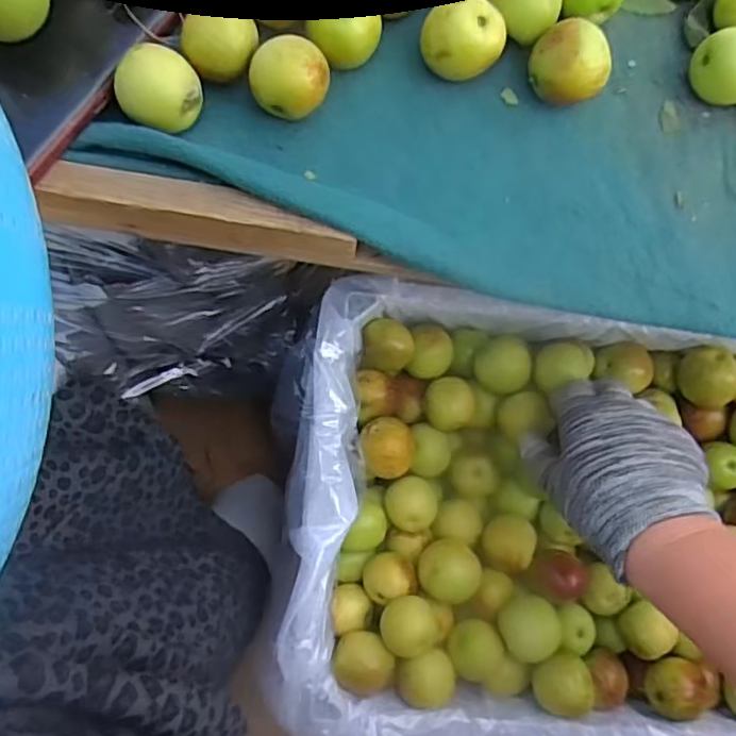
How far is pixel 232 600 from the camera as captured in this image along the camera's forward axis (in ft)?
1.302

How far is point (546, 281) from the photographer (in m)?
0.315

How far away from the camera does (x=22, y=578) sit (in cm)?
27.7

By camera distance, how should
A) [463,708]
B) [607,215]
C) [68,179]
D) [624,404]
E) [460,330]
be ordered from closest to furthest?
[68,179], [607,215], [624,404], [463,708], [460,330]

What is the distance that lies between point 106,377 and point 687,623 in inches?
14.12

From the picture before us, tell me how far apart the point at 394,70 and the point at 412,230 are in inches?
3.31

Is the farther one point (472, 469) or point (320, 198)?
point (472, 469)

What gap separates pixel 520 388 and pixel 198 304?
0.223m

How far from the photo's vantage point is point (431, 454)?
17.93 inches

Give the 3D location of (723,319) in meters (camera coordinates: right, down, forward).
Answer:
(0.173, -0.024, 0.324)

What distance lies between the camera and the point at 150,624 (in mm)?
312

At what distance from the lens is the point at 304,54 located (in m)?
0.291

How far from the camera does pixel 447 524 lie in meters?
0.457

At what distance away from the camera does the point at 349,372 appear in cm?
43.5

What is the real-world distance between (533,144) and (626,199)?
5.3 cm

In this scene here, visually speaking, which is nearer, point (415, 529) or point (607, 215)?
point (607, 215)

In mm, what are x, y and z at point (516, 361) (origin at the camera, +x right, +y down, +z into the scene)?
(102, -5, 457)

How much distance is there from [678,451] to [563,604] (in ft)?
0.473

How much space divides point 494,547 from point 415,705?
0.109 metres

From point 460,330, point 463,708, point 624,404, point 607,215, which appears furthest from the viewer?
point 460,330

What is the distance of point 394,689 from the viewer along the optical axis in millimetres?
414

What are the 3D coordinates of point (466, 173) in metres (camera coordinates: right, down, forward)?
(0.047, -0.094, 0.321)

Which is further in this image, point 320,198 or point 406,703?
point 406,703
